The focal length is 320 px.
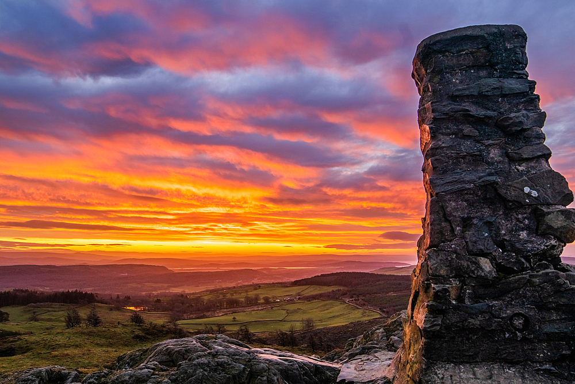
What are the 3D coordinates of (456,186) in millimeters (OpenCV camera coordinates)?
(7566, -257, 14359)

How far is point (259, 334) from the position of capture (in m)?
77.6

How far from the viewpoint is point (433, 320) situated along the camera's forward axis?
43.7 ft

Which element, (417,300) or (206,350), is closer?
(417,300)

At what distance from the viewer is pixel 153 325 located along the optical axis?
191 feet

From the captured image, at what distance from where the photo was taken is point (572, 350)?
12.8m

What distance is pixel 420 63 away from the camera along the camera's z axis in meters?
16.1

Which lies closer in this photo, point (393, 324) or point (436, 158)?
point (436, 158)

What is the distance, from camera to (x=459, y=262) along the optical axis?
13.8 metres

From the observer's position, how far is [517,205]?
13.9 m

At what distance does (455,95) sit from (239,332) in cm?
7009

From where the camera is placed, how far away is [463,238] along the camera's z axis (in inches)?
551

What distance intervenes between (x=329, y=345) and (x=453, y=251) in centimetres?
5304

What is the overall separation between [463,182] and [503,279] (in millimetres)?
4365

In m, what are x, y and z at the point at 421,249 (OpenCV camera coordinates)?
(6.85, 2.94, 16.41)

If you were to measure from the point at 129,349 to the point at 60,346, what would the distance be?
772 cm

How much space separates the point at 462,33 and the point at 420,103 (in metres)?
3.54

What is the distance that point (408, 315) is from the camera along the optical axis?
16.9 metres

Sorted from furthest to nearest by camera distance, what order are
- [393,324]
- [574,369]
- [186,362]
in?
[393,324] > [186,362] > [574,369]

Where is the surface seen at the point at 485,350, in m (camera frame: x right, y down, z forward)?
(8.12, 6.48, 13.18)

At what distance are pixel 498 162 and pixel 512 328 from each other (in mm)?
7037

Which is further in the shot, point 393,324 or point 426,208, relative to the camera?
point 393,324

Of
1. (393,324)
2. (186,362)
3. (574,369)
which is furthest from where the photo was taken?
(393,324)
